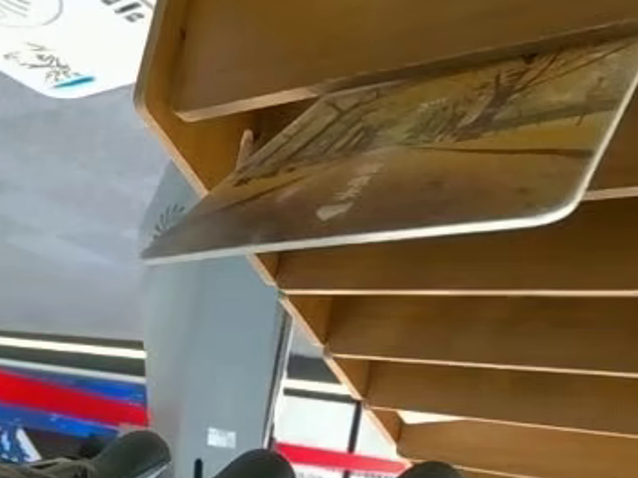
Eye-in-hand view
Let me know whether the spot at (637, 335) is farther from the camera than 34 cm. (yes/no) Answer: no
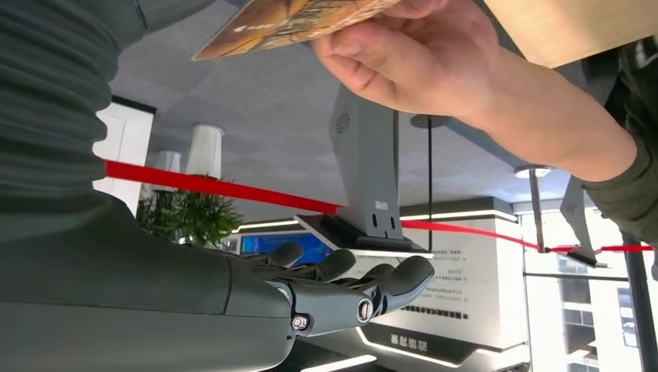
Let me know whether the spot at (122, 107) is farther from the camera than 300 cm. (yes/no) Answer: no
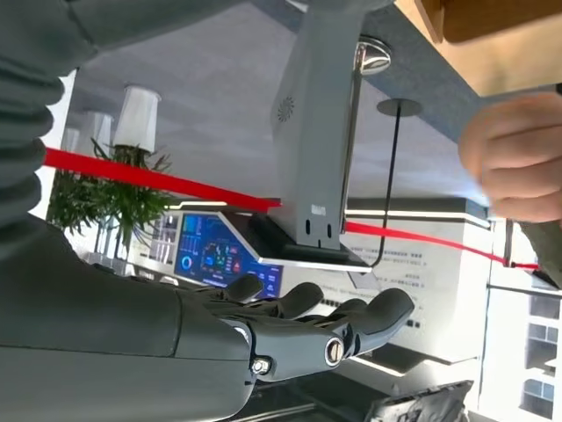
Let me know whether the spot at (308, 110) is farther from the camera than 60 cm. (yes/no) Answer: yes
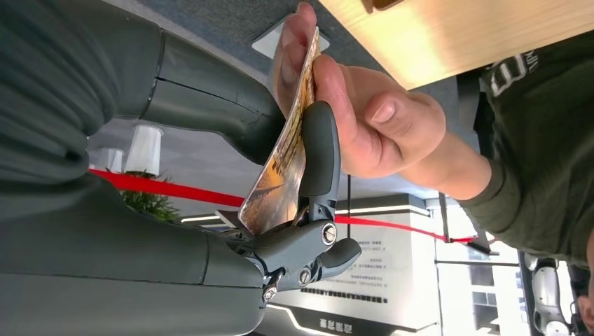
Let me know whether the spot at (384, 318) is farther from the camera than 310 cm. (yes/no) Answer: yes
